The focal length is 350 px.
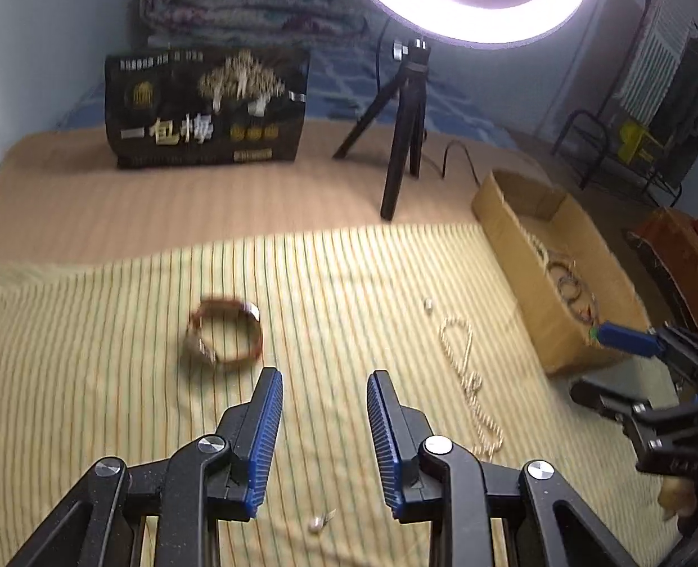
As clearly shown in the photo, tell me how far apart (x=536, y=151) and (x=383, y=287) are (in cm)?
189.2

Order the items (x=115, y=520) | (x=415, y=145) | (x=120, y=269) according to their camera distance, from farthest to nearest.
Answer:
(x=415, y=145) → (x=120, y=269) → (x=115, y=520)

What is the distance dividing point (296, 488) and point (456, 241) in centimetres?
31.0

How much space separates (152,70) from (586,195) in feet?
6.449

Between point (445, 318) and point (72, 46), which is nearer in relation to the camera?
point (445, 318)

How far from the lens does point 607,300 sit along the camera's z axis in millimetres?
367

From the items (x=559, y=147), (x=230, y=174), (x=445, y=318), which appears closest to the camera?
(x=445, y=318)

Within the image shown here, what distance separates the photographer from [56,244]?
0.830 feet

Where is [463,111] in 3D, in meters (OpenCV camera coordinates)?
(0.303, -0.443, 0.785)

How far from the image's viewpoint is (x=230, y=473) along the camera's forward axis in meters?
0.070

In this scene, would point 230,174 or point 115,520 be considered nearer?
point 115,520

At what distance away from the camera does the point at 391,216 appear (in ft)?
1.290

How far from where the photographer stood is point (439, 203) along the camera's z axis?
17.24 inches

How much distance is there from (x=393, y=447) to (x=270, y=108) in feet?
1.239

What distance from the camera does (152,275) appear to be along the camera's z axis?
26.2 centimetres

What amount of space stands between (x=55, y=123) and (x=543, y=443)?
0.870 metres

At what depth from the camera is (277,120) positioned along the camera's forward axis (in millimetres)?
363

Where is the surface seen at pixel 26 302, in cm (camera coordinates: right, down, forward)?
(-28.2, 1.5, 20.6)

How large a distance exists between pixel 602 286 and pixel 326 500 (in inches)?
16.72

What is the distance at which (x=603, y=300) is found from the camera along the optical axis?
37.2 cm

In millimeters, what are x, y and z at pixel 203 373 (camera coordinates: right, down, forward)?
(-103, 65, 227)

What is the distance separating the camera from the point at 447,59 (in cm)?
144.6

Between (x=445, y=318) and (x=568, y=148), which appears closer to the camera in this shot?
(x=445, y=318)
